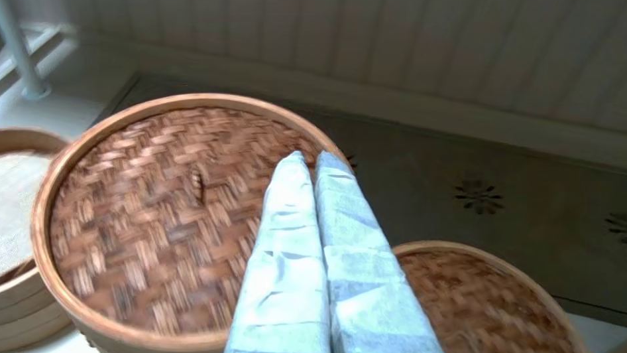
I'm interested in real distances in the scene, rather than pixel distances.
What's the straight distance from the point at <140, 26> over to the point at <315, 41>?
The vector from the point at <140, 26> to the point at <315, 41> has a length of 35.1 cm.
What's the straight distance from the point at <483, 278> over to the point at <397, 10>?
The vector from the point at <483, 278> to the point at <397, 10> has a length of 41.2 cm.
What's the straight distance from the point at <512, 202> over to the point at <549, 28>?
The vector from the point at <512, 202> to the point at <549, 28> has a length of 26.6 cm.
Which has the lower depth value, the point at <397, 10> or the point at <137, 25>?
When the point at <397, 10> and the point at <137, 25> are compared by distance to the camera, the closer is the point at <397, 10>.
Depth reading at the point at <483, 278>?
The distance between the lens and the point at <483, 278> is 46.5 cm.
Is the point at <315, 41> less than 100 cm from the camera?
Yes.
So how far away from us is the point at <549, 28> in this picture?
The point at <549, 28> is at a depth of 62.7 cm.
